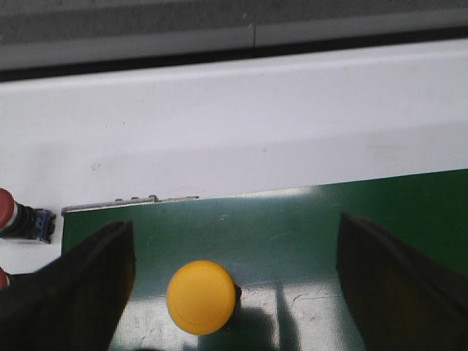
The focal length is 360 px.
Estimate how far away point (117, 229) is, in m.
0.104
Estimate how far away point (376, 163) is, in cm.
36.0
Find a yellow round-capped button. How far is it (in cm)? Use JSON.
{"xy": [202, 289], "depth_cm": 18.7}
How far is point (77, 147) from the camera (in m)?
0.385
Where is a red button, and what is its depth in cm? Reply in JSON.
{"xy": [7, 202], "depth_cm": 28.6}
